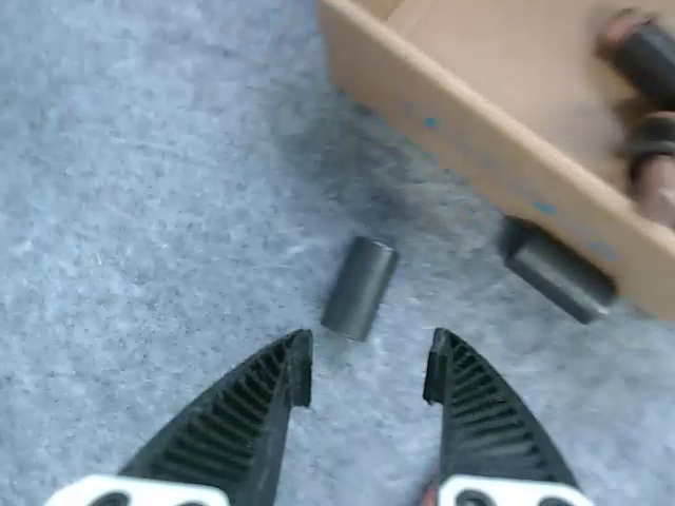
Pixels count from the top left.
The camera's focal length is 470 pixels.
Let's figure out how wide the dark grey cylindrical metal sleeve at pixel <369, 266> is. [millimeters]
Looks like 17 millimeters.
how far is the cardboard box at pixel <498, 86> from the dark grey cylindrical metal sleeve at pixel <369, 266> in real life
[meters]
My estimate is 0.087 meters.
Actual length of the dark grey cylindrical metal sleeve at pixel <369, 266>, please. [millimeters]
My estimate is 33 millimeters.
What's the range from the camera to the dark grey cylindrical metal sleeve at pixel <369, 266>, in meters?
It's 0.163 meters away.
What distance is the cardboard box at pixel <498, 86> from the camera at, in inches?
It's roughly 7.2 inches from the lens.
